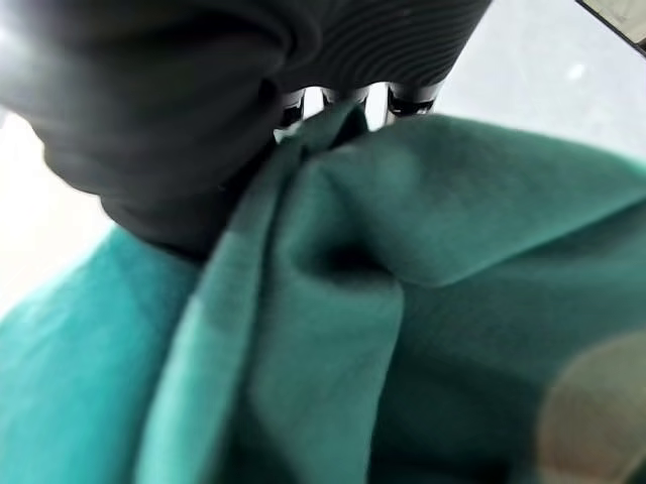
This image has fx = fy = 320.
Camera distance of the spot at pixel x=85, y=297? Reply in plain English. Seen from the camera, the spot at pixel x=85, y=297 lies at a depth of 6.7 cm.
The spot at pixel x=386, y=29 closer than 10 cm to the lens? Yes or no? Yes
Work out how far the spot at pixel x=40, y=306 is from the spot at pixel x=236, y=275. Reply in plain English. Measured in 3D, the distance from the spot at pixel x=40, y=306 to the spot at pixel x=236, y=275 is 4.6 cm.
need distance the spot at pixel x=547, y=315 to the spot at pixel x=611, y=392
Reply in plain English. The Euclidean distance from the spot at pixel x=547, y=315 to the spot at pixel x=611, y=392 measures 2.2 cm.
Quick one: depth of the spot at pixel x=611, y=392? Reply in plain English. The z-distance from the camera to the spot at pixel x=611, y=392 is 6.9 cm.
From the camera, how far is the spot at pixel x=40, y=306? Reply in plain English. Along the camera's viewing axis, the spot at pixel x=40, y=306 is 6.9 cm out.
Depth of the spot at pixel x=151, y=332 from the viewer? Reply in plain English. The estimated depth of the spot at pixel x=151, y=332 from the camera is 6.2 cm.
